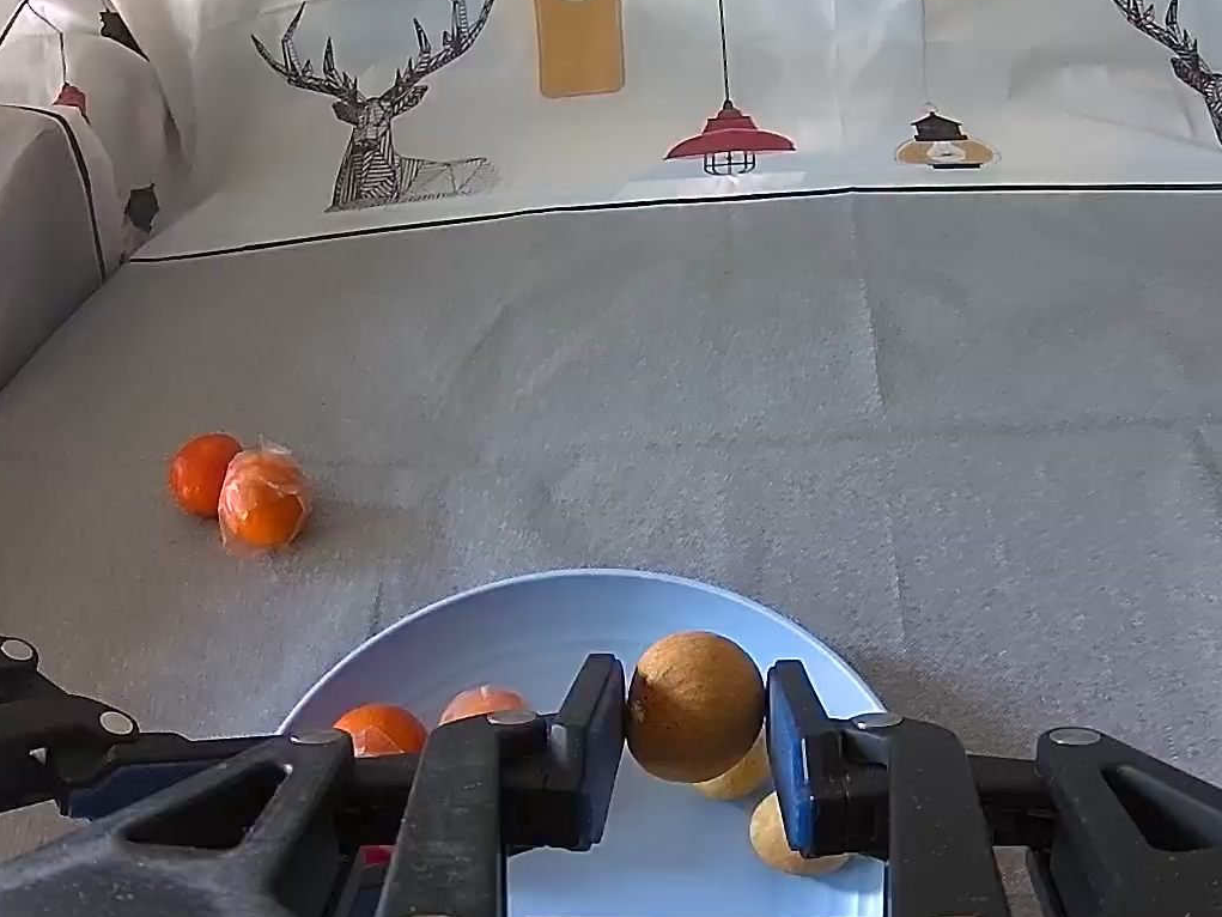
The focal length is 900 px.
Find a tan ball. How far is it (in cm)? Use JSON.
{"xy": [694, 711], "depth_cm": 12.8}
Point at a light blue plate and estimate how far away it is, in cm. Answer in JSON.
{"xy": [675, 857], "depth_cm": 23.9}
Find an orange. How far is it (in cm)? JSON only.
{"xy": [196, 473], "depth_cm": 35.2}
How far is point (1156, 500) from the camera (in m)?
0.32
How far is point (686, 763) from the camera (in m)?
0.13
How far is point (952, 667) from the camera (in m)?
0.28
